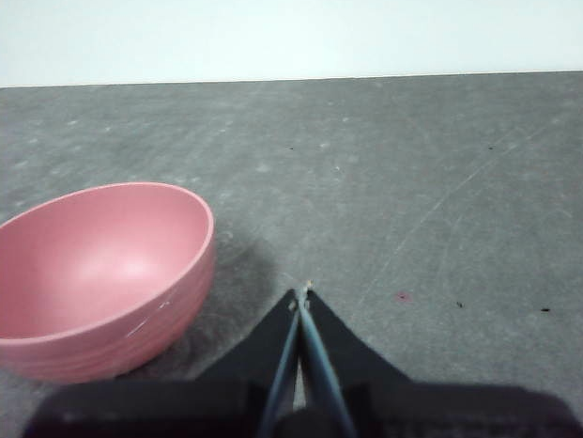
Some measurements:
Determine whether the spot at column 324, row 343 is located at a distance greater than 0.2 m from the camera. Reply YES or NO.

NO

The spot at column 206, row 247 vs the spot at column 315, row 259: is the first one farther from the camera? Reply YES or NO.

NO

Find the distance between the spot at column 163, row 274 and the camera. Give it in meters. Roughly is fine. Just the number.

0.31

The spot at column 15, row 402 or the spot at column 283, row 146, farther from camera?

spot at column 283, row 146

What's the z-distance of the spot at column 101, row 54 from the camera in meters? Roughly is fine. Just the number.

0.80

